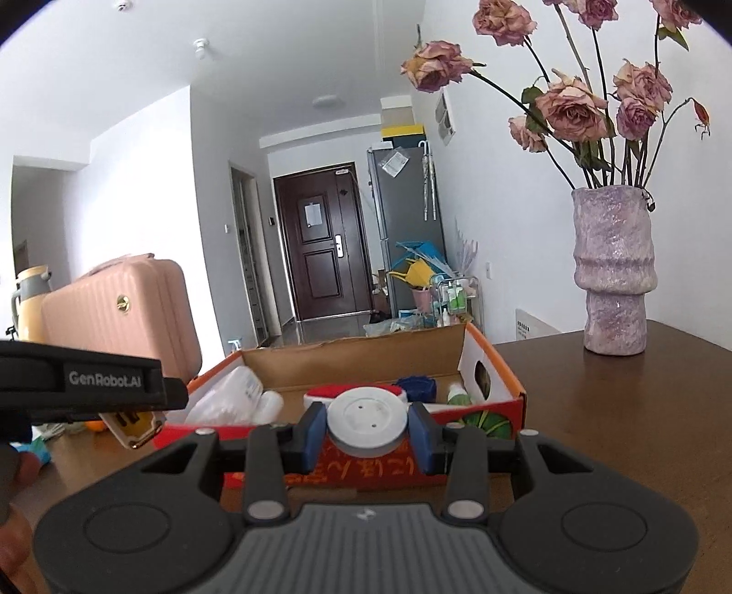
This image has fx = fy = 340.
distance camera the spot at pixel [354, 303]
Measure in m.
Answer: Looks like 4.803 m.
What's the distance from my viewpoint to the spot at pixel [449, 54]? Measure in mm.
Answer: Depth: 253 mm.
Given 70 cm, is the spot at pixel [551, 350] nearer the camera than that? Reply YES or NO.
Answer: YES
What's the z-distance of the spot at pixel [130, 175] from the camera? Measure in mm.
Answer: 2313 mm from the camera.
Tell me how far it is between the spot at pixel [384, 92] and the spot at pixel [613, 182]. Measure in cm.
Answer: Straight line: 352.6 cm.
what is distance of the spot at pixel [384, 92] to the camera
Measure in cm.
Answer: Somewhere near 299.0 cm.
